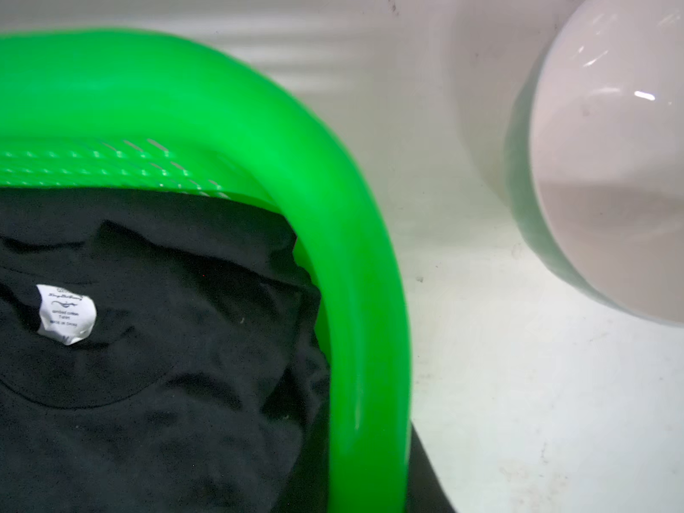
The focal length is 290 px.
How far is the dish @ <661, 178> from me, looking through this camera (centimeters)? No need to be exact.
approx. 13 centimeters
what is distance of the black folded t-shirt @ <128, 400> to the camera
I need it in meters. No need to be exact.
approx. 0.14 meters
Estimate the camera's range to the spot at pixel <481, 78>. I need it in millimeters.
approx. 149 millimeters
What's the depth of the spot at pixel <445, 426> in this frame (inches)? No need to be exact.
approx. 6 inches
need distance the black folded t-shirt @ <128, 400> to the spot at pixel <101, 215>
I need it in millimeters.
approx. 82 millimeters
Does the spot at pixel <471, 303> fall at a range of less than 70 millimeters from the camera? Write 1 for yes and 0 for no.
0
